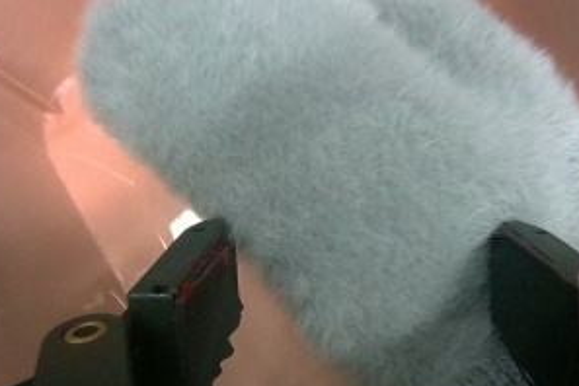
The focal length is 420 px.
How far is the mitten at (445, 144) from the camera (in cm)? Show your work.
True span ≈ 8.0 cm
Edge pixels: (287, 298), (541, 53)
Span in pixels = √((541 − 287)² + (298 − 53)²) = 353 px
Depth = focal length × true span ÷ span in pixels = 420 × 8.0 ÷ 353 = 9.5 cm
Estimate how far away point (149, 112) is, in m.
0.10
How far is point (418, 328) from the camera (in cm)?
8.8
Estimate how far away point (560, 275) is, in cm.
7.0
